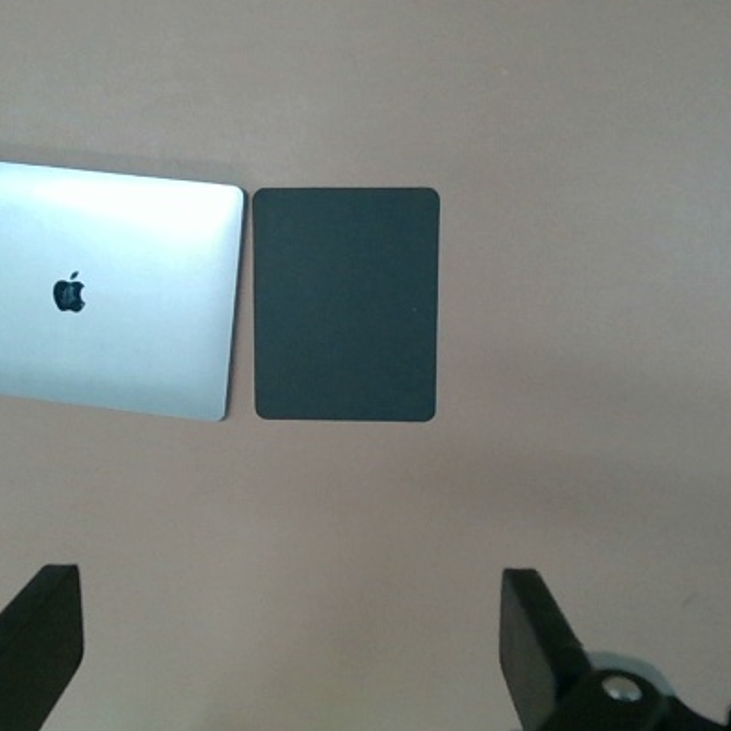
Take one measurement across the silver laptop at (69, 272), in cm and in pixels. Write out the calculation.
Actual size ≈ 20.8 cm
Edges: (57, 400), (80, 171)
Apparent size = √((80 - 57)² + (400 - 171)²) = 230 px
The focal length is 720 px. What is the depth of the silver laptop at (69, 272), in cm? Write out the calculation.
Depth = focal length × actual size / apparent size = 720 × 20.8 / 230 = 65.1 cm
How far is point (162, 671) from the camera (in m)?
0.690
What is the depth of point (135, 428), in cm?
66.1
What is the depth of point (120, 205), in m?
0.627
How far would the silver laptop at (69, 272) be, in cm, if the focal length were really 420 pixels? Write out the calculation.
Depth = focal length × actual size / apparent size = 420 × 20.8 / 230 = 38.0 cm
